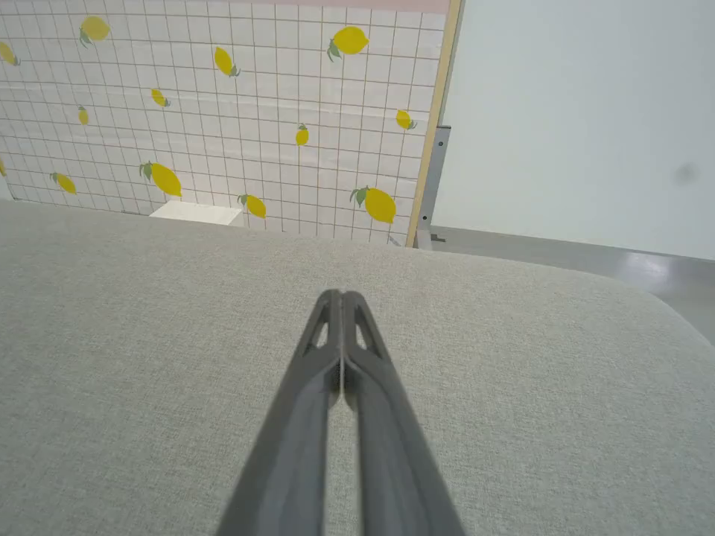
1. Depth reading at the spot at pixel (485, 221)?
1114 millimetres, roughly.
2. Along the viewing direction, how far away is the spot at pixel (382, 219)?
The depth is 951 millimetres.
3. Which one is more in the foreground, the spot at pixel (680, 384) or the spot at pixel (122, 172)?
The spot at pixel (680, 384).
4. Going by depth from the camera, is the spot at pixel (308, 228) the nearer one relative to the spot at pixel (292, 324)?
no
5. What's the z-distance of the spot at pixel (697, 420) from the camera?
The depth is 283 millimetres.
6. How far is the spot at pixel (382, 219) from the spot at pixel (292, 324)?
Roughly 674 millimetres.
